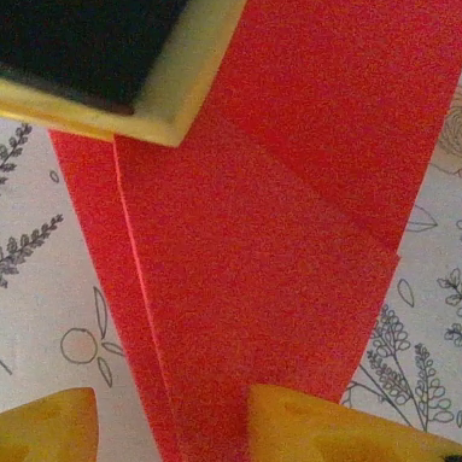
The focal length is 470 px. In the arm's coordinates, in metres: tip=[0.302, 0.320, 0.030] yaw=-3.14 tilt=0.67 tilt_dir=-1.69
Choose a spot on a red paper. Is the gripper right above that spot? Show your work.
Red paper: at (341, 66)
Spot straight below the gripper: (171, 406)
Error right in the picture ~ 0.046 m
Error up in the picture ~ 0.081 m
Picture right, in the arm's axes = (cos(yaw), sin(yaw)) = (cos(-3.14), sin(-3.14)) = (-1.000, -0.002)
Picture up, in the arm's axes = (-sin(yaw), cos(yaw)) = (0.002, -1.000)
Move = error right * picture right + error up * picture up = 0.046 * (-1.000, -0.002) + 0.081 * (0.002, -1.000) = (-0.046, -0.081) m
Target = tip + move = (0.302, 0.320) + (-0.046, -0.081) = (0.256, 0.239) m
Distance to move = sqrt((-0.046)**2 + (-0.081)**2) = 0.093 m
Lined up (within 0.02 m)? 0.093 >= 0.02, so no
